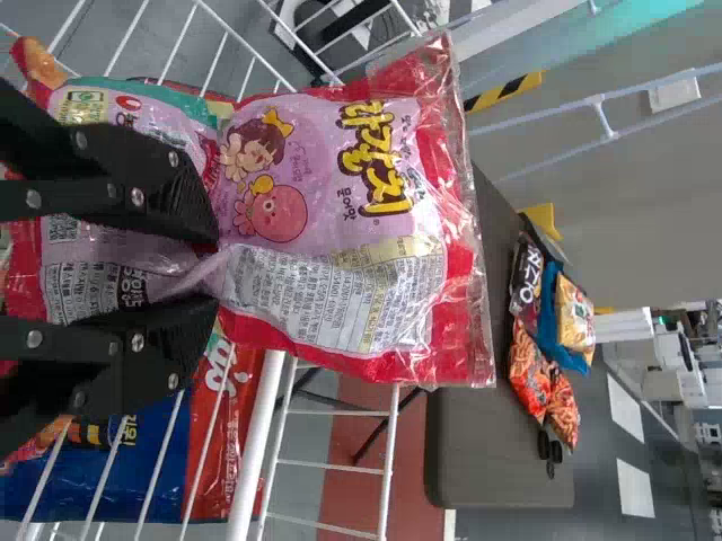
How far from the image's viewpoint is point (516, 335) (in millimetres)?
1020

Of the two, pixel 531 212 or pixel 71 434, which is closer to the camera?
pixel 71 434

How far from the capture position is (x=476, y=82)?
5.982 feet

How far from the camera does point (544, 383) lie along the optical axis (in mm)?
1056

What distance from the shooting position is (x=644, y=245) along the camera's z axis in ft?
4.504

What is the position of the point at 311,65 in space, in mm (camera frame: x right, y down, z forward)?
(-229, -860, 1878)

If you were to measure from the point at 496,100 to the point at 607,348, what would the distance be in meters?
4.468

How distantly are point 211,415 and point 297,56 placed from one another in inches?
72.39

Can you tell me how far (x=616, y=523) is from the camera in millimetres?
4206

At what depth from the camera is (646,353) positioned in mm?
5291

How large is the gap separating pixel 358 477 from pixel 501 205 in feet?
3.936

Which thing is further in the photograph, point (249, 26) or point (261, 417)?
point (249, 26)

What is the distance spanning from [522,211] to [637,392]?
6.092 metres

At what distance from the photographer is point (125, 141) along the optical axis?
0.129 m

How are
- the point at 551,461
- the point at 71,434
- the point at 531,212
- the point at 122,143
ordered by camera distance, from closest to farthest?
the point at 122,143 < the point at 71,434 < the point at 551,461 < the point at 531,212

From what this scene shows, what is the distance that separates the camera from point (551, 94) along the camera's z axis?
5.246ft

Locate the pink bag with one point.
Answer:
[328, 169]

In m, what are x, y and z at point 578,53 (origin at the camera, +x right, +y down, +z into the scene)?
(0.759, -0.770, 1.576)
